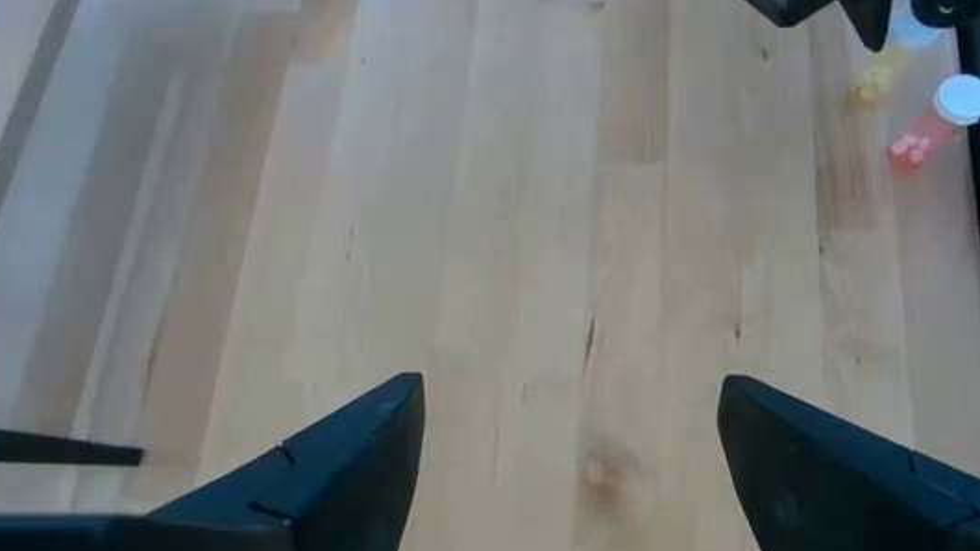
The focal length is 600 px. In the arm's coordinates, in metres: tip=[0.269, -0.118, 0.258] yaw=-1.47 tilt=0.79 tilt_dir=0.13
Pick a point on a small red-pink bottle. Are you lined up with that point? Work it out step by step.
Small red-pink bottle: pixel (962, 100)
Where the gripper would land if lowered straight down: (549, 534)
Gap right in the picture ≈ 0.231 m
Gap up in the picture ≈ 0.213 m
Picture right, in the arm's axes = (cos(yaw), sin(yaw)) = (cos(-1.47), sin(-1.47)) = (0.101, -0.995)
Picture up, in the arm's axes = (-sin(yaw), cos(yaw)) = (0.995, 0.101)
Move = gap right * picture right + gap up * picture up = 0.231 * (0.101, -0.995) + 0.213 * (0.995, 0.101) = (0.235, -0.208) m
Goal = tip + move = (0.269, -0.118) + (0.235, -0.208) = (0.504, -0.326) m
Length of the move = sqrt(0.235^2 + (-0.208)^2) = 0.314 m
Lined up (within 0.02 m)? 0.314 >= 0.02, so no
